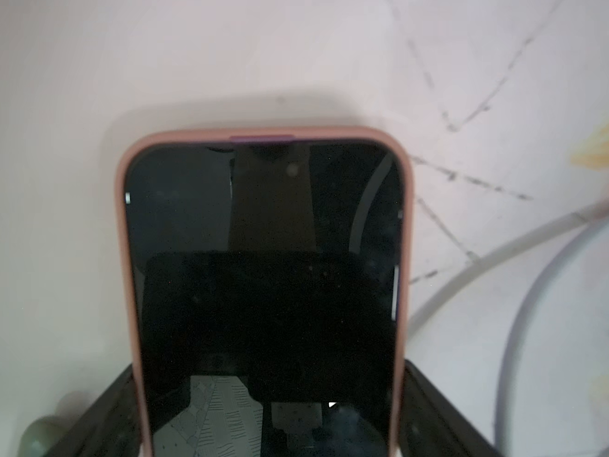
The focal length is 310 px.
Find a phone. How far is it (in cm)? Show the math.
Location: (264, 222)
Opposite edges: (127, 306), (406, 306)
Span in pixels = 406 - 127 = 279 px
True span: about 7.3 cm
Distance = focal length * true span / span in pixels = 310 * 7.3 / 279 = 8.1 cm
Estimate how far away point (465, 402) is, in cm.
10.3
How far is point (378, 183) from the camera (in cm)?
7.7
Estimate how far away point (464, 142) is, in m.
0.09
